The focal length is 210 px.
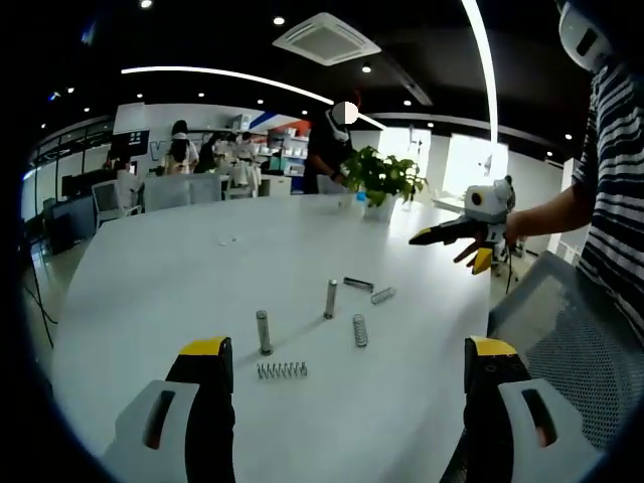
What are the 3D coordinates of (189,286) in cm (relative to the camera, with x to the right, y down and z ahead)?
(-26.1, 6.7, 30.0)

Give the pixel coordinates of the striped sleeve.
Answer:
(590, 168)

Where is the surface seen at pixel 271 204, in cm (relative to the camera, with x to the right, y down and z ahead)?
(-34.1, -21.5, 101.5)

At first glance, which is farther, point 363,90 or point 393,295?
point 363,90

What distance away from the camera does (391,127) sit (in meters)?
4.497

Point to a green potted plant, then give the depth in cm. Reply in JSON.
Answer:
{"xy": [382, 176], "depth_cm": 86.8}

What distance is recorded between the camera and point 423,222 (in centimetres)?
106.9

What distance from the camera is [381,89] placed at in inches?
130.36

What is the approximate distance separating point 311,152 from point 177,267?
1.394 m

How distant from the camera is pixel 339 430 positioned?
0.139m

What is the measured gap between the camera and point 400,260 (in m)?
0.535

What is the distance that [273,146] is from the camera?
3676 millimetres

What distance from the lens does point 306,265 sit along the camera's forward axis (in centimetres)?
44.6

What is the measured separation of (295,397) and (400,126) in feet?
17.675

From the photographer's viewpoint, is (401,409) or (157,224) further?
(157,224)

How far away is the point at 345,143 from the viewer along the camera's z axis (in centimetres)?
150.7

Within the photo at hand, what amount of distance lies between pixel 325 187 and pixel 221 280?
52.08 inches

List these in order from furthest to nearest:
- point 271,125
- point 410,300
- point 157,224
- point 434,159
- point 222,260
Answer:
1. point 271,125
2. point 434,159
3. point 157,224
4. point 222,260
5. point 410,300

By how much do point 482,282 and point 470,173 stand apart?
4.155 meters
